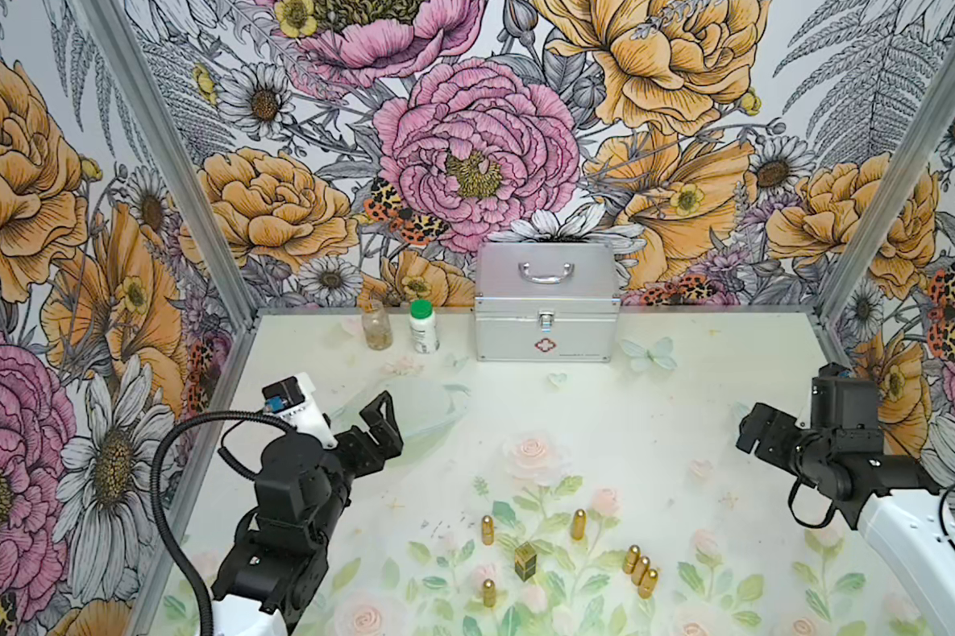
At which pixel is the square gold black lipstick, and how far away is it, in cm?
(524, 557), 84.0 cm
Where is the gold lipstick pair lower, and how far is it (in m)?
(645, 580), 0.847 m
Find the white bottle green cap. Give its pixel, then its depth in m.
(422, 321), 1.118 m
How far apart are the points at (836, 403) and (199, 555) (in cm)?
89.0
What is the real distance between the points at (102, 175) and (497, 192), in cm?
58.6
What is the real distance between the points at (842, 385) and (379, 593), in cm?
66.3
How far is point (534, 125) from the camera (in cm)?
97.6
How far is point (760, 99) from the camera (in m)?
0.949
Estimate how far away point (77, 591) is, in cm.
79.4
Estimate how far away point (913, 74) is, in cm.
91.8
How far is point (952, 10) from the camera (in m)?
0.855
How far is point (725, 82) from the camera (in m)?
0.931
